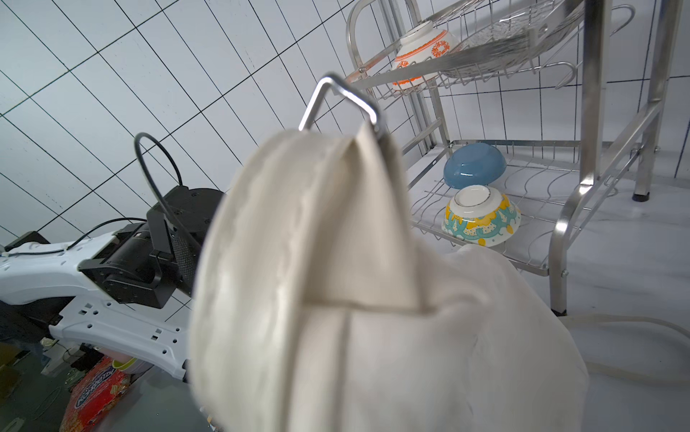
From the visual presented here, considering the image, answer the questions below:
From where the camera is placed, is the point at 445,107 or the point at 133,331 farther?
the point at 445,107

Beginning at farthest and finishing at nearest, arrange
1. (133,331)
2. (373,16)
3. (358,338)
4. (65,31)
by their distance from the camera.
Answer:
1. (373,16)
2. (65,31)
3. (133,331)
4. (358,338)

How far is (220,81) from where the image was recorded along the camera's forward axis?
54.5 cm

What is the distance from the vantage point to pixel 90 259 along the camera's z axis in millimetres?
293

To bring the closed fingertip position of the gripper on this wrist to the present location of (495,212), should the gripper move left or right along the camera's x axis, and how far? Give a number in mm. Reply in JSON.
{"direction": "right", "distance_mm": 242}

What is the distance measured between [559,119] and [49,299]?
90.0 cm

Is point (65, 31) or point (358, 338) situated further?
point (65, 31)

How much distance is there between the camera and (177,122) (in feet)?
1.758

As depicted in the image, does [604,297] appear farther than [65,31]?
No

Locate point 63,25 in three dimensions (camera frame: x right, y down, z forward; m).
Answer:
(-0.475, -0.311, 0.421)

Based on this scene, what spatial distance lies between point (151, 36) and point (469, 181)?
677 mm

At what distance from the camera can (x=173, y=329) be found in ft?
1.275

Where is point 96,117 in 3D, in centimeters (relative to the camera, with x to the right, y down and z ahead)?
(-47.3, -18.3, 47.8)

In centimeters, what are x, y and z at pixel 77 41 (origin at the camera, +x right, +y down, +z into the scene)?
(-46.5, -29.4, 43.4)

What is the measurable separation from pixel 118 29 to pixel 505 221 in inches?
29.47

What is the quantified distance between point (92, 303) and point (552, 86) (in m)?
0.851

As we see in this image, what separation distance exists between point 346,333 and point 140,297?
1.087 feet

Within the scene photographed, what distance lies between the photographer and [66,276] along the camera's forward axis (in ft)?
1.021

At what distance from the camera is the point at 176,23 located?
48.2cm

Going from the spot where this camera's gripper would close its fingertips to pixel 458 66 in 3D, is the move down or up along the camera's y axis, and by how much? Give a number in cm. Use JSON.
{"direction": "up", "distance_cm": 17.4}

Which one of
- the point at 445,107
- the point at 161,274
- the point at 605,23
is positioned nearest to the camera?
the point at 605,23

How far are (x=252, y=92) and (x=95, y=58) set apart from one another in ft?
0.919

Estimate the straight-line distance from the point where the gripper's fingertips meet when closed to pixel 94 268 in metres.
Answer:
0.341

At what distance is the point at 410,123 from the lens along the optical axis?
0.774 m

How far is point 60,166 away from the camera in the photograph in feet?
1.569

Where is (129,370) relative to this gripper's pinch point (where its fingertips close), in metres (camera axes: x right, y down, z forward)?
(-0.580, 0.354, 0.582)

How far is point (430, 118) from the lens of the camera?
767mm
